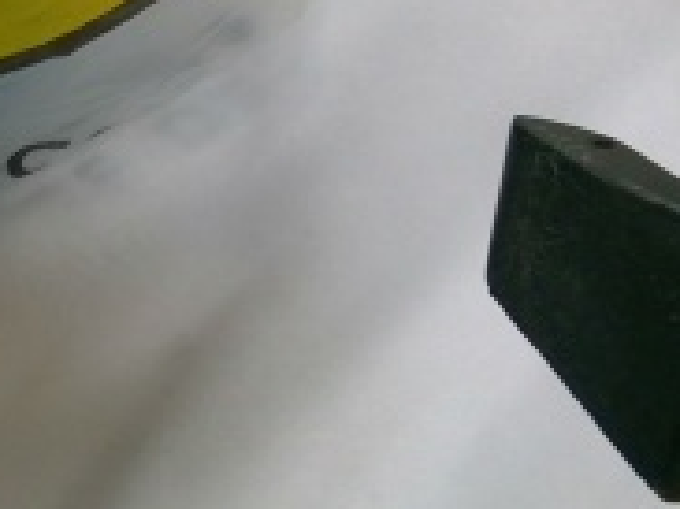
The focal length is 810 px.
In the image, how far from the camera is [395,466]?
159 mm

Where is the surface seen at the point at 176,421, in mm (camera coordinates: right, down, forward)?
(-31, 32, 152)

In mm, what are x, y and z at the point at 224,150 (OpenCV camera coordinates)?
(-27, -24, 186)

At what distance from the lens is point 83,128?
0.166m

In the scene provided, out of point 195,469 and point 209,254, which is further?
point 209,254

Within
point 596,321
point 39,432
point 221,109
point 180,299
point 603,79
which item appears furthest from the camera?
point 603,79

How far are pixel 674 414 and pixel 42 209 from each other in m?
0.127

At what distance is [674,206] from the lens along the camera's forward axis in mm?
90

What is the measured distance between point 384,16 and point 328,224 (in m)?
0.071

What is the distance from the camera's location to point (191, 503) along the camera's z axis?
14.6cm

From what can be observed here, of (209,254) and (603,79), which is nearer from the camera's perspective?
(209,254)

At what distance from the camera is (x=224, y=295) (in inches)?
6.62

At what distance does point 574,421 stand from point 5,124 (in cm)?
12.5

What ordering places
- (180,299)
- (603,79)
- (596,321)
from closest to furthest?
(596,321) → (180,299) → (603,79)

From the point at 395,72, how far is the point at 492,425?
0.092 meters

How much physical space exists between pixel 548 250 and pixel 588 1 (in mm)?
161

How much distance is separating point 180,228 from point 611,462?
96mm

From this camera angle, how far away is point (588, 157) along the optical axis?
0.101m

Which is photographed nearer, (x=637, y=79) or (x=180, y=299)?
(x=180, y=299)

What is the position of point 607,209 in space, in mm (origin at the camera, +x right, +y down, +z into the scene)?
(28, -5, 95)

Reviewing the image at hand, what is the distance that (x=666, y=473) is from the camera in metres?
0.091

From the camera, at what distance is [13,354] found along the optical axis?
0.150m

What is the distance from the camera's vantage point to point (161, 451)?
0.149 meters
